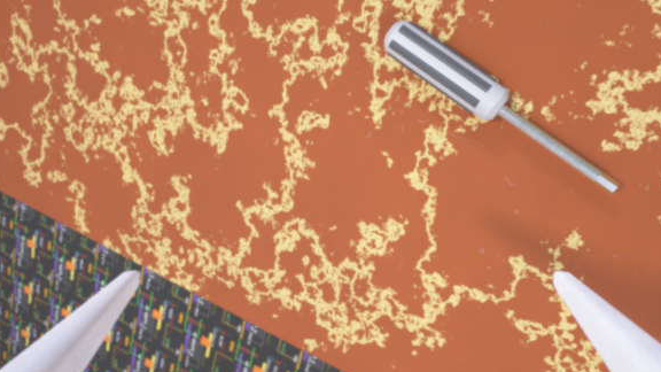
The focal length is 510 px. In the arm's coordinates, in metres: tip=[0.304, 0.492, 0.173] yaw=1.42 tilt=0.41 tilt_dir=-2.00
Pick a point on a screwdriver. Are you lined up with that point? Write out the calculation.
Screwdriver: pixel (473, 90)
Going straight down, the gripper lands at: (472, 154)
Offset right in the image ≈ 0.003 m
Offset up in the image ≈ 0.037 m
Image right, in the arm's axes = (cos(yaw), sin(yaw)) = (cos(1.42), sin(1.42)) = (0.150, 0.989)
Image up, in the arm's axes = (-sin(yaw), cos(yaw)) = (-0.989, 0.150)
Move = offset right * image right + offset up * image up = 0.003 * (0.150, 0.989) + 0.037 * (-0.989, 0.150) = (-0.036, 0.009) m
Target = tip + move = (0.304, 0.492) + (-0.036, 0.009) = (0.268, 0.501) m
Length of the move = sqrt((-0.036)^2 + 0.009^2) = 0.037 m
Lined up (within 0.02 m)? 0.037 >= 0.02, so no
